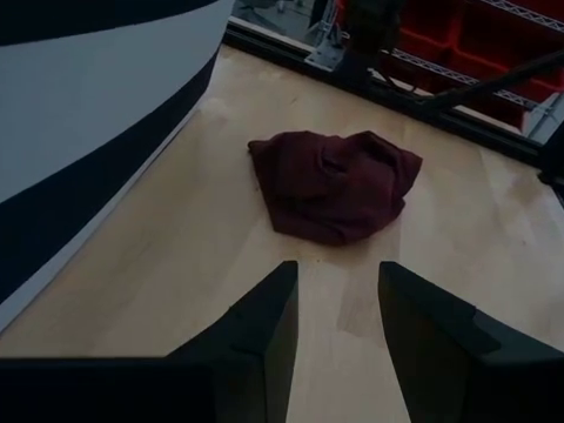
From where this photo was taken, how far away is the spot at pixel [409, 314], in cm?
Approx. 8.0cm
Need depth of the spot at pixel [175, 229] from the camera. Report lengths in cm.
Approx. 29.6cm
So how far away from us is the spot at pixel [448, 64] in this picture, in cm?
Approx. 174.1cm
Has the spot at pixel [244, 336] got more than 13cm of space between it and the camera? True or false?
False
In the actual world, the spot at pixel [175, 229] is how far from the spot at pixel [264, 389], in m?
Approx. 0.248m
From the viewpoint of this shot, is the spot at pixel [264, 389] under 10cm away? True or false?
True
